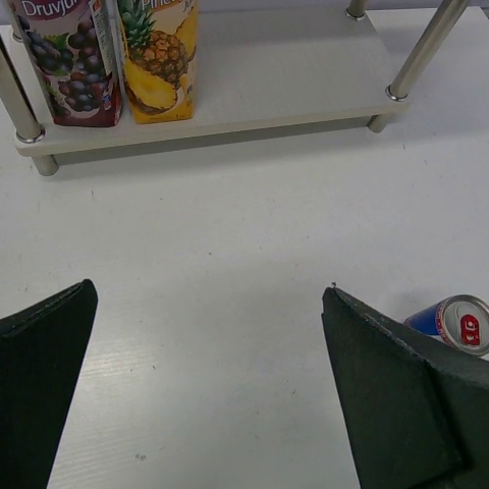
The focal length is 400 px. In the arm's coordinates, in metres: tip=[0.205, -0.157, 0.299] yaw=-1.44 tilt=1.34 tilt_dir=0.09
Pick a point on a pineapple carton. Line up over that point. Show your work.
Pineapple carton: pixel (158, 30)
Where the gripper would land: (179, 386)
Error right in the image ≈ -0.042 m
Error up in the image ≈ 0.272 m
Image right, in the arm's axes = (cos(yaw), sin(yaw)) = (cos(-1.44), sin(-1.44)) = (0.130, -0.991)
Image up, in the arm's axes = (-sin(yaw), cos(yaw)) = (0.991, 0.130)
Move = error right · image right + error up · image up = -0.042 · (0.130, -0.991) + 0.272 · (0.991, 0.130) = (0.264, 0.077) m
Target = tip + move = (0.205, -0.157) + (0.264, 0.077) = (0.469, -0.080) m
Length of the move = √(0.264² + 0.077²) = 0.275 m
Already lined up (within 0.02 m)? 0.275 ≥ 0.02, so no
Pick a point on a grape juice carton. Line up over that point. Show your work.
Grape juice carton: pixel (65, 33)
Where the gripper would land: (179, 386)
Error right in the image ≈ -0.117 m
Error up in the image ≈ 0.253 m
Image right, in the arm's axes = (cos(yaw), sin(yaw)) = (cos(-1.44), sin(-1.44)) = (0.130, -0.991)
Image up, in the arm's axes = (-sin(yaw), cos(yaw)) = (0.991, 0.130)
Move = error right · image right + error up · image up = -0.117 · (0.130, -0.991) + 0.253 · (0.991, 0.130) = (0.236, 0.149) m
Target = tip + move = (0.205, -0.157) + (0.236, 0.149) = (0.441, -0.008) m
Length of the move = √(0.236² + 0.149²) = 0.279 m
Already lined up (within 0.02 m)? 0.279 ≥ 0.02, so no
